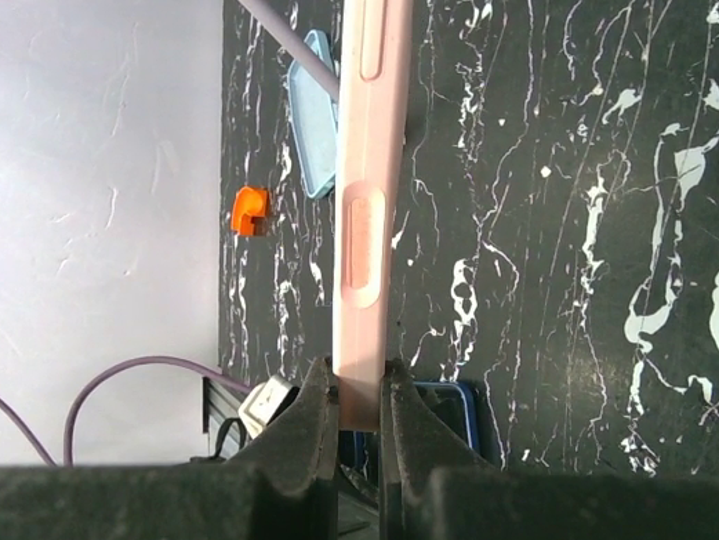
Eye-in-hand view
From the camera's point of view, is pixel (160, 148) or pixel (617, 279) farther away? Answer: Pixel (160, 148)
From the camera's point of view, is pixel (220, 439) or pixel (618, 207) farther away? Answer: Pixel (220, 439)
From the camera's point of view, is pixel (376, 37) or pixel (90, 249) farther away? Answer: Pixel (90, 249)
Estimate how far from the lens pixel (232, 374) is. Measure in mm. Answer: 775 mm
